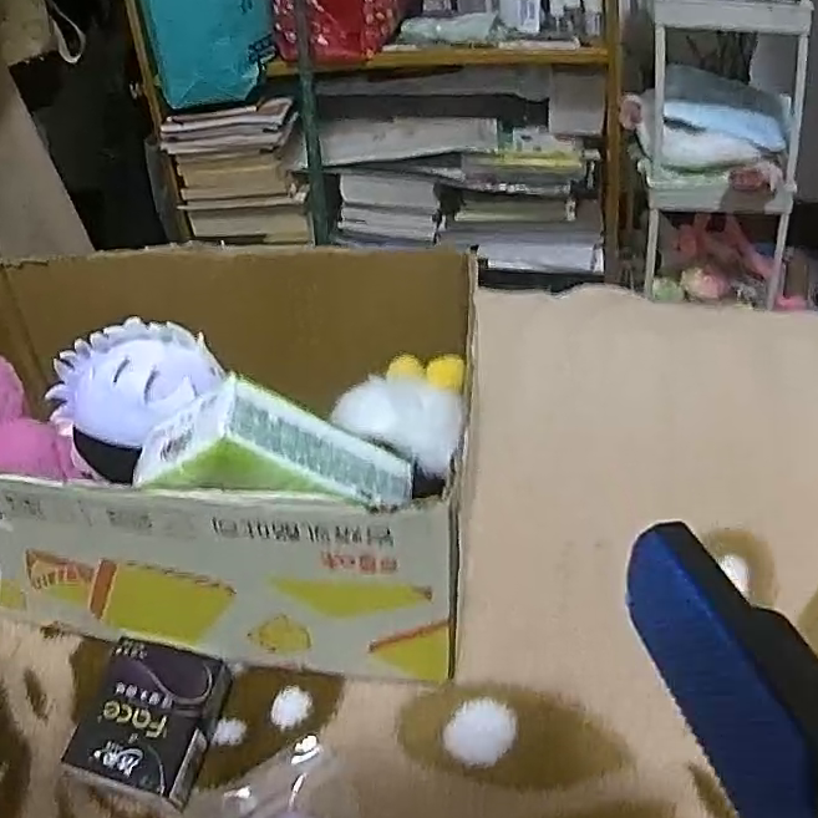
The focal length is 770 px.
<question>If I drag the white cart straight away from the green tissue pack, which way does it move in the image, right or left?</question>
<answer>right</answer>
<question>In a photo editor, should I drag the white cart right or left to bring it horizontally closer to the green tissue pack?</question>
<answer>left</answer>
<question>If a second camera were placed far out along the first camera's view direction, facing back at it, which object would it see as more distant, the white cart or the green tissue pack?</question>
<answer>the green tissue pack</answer>
<question>Pulled directly away from the camera, would the white cart lead the way ahead of the green tissue pack?</question>
<answer>yes</answer>
